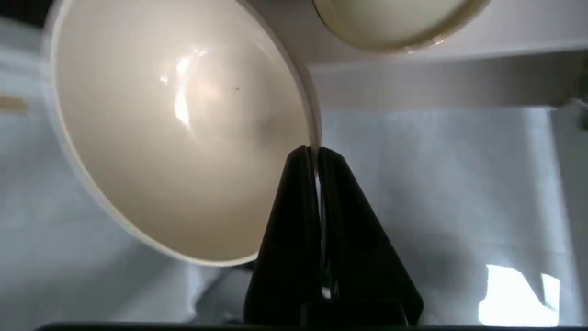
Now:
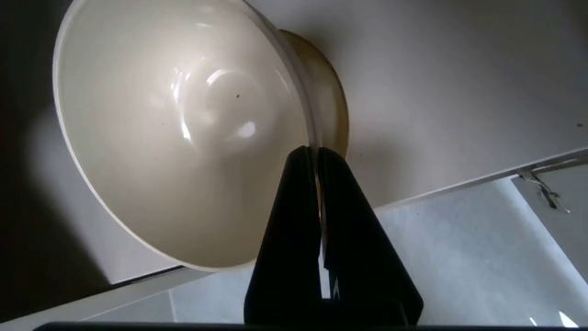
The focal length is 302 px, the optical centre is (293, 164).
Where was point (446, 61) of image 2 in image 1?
out of view
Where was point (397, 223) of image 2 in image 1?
[419, 127]
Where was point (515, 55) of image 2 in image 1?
out of view
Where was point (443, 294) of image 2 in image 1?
[434, 194]
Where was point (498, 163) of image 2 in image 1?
out of view
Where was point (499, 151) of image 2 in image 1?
out of view
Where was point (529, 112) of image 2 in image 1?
out of view
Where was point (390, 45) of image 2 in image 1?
out of view
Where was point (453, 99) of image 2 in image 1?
out of view
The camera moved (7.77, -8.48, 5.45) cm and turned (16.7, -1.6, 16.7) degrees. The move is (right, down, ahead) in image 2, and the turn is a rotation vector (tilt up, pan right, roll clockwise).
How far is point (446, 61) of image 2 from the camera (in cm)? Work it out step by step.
Same point in image 1: out of view, so can't triangulate
Estimated depth ≈ 18.9 cm
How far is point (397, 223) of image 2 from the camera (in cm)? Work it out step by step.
Same point in image 1: (419, 127)
Lens distortion: small
Without the rotation = (419, 127) rotated by (-16.7, 1.6, -16.7) degrees = (424, 178)
Shift in y = 178 − 223 = -45 px
Pixels from centre = 178 − 164 = 14 px
Depth = (focal length × move down − pixels from centre × move ahead) / shift = (302 × (-8.48) − 14 × 5.45) / (-45) = (-2560.96 − 76.3) / (-45) = -2637.26 / (-45) = 58.6 cm
